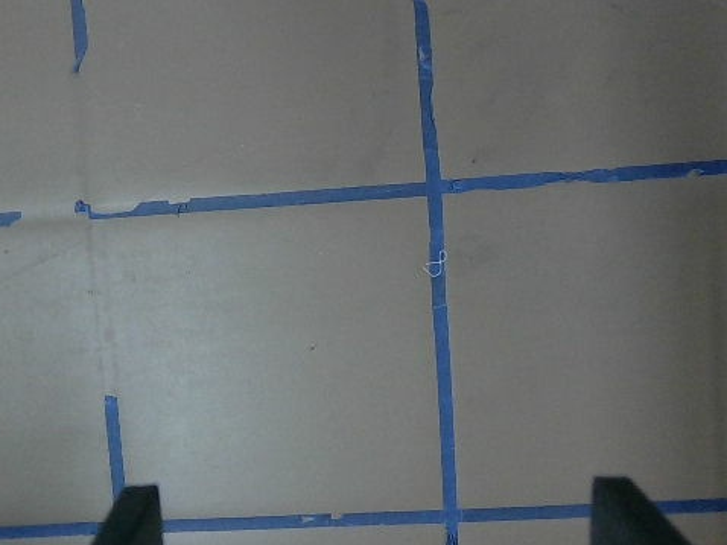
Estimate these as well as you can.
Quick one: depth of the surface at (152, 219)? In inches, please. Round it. roughly 20 inches
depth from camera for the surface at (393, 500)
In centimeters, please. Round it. roughly 53 centimeters
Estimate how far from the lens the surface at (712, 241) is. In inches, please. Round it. roughly 20 inches
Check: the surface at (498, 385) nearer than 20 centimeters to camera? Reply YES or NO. NO
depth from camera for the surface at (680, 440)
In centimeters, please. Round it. roughly 52 centimeters
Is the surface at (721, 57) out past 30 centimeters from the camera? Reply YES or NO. YES
